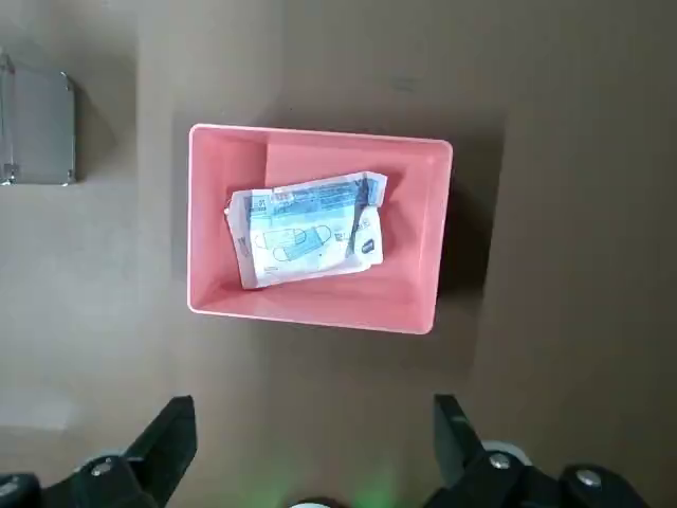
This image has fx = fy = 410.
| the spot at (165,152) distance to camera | 23.9 inches |
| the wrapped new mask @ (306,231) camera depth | 23.0 inches |
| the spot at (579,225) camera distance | 22.9 inches |
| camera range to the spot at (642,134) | 21.8 inches |
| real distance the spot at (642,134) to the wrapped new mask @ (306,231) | 18.9 inches |
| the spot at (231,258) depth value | 24.4 inches |
